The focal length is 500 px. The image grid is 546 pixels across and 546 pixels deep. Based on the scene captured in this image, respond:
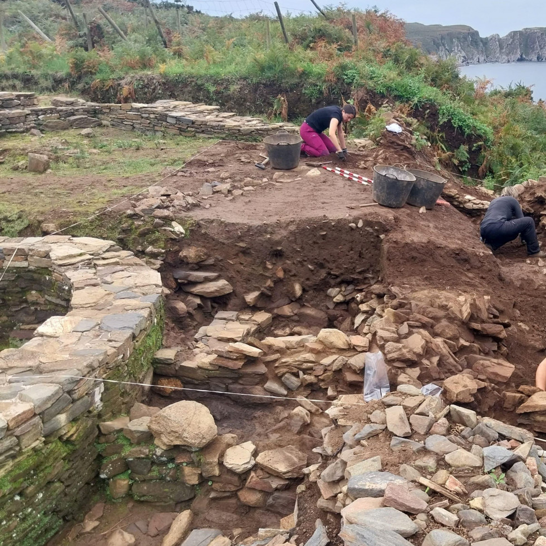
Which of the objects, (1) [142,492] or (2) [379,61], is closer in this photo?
(1) [142,492]

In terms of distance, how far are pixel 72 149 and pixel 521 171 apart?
917cm

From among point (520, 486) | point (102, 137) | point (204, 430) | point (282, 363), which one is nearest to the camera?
point (520, 486)

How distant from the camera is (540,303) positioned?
18.2 feet

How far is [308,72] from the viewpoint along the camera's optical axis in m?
12.6

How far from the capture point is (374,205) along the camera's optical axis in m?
6.85

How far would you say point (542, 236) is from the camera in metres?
7.68

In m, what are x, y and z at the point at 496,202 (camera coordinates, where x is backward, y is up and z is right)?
(-7.11, 1.00, 3.17)

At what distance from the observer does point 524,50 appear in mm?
25078

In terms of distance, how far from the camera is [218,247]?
631 centimetres

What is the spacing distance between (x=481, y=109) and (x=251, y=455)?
11678 millimetres

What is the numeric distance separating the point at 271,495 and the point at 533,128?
12.9m

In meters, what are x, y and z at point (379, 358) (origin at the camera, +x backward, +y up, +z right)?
(-4.26, -0.73, 0.91)

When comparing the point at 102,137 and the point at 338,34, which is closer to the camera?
the point at 102,137

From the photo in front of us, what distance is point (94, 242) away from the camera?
6117 mm

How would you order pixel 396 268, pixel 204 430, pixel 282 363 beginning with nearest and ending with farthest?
pixel 204 430, pixel 282 363, pixel 396 268

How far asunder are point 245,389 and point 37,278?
2.85m

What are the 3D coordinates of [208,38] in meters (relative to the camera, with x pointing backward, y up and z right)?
(-16.84, 7.91, -2.17)

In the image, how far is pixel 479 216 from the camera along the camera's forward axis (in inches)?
333

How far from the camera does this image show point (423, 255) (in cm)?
593

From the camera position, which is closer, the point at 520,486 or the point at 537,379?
the point at 520,486

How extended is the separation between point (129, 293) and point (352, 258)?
2.80m

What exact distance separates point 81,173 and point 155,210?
2.88 metres
